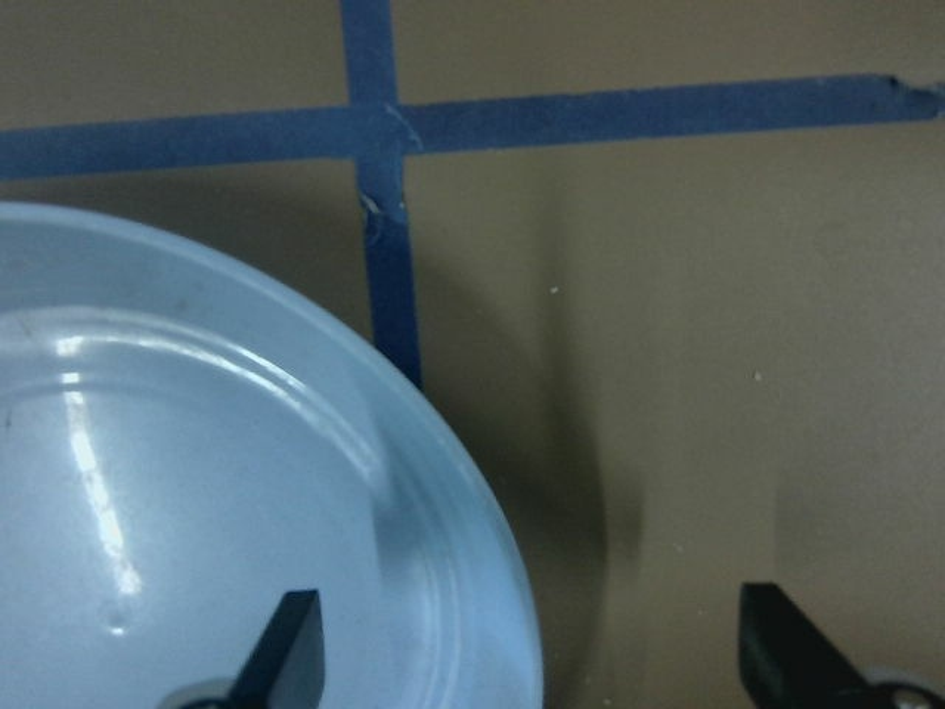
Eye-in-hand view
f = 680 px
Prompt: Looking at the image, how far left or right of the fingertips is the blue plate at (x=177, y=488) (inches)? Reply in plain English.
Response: Close to 3.2 inches to the left.

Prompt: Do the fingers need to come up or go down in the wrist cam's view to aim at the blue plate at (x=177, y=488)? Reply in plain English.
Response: Up, in its own frame.

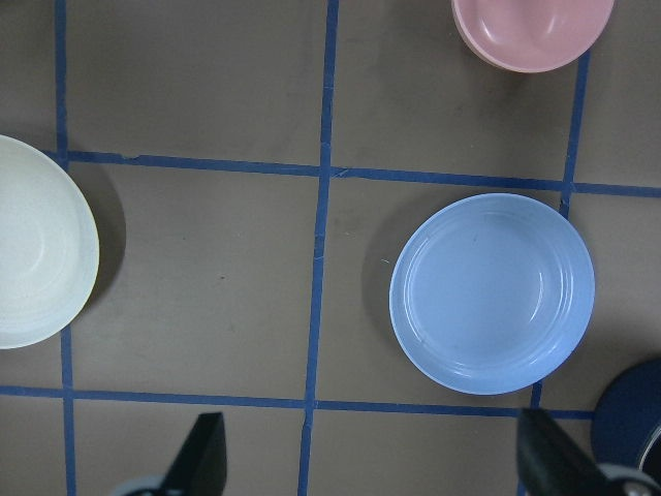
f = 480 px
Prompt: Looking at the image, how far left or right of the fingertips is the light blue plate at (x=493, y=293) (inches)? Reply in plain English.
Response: Close to 5.9 inches to the right.

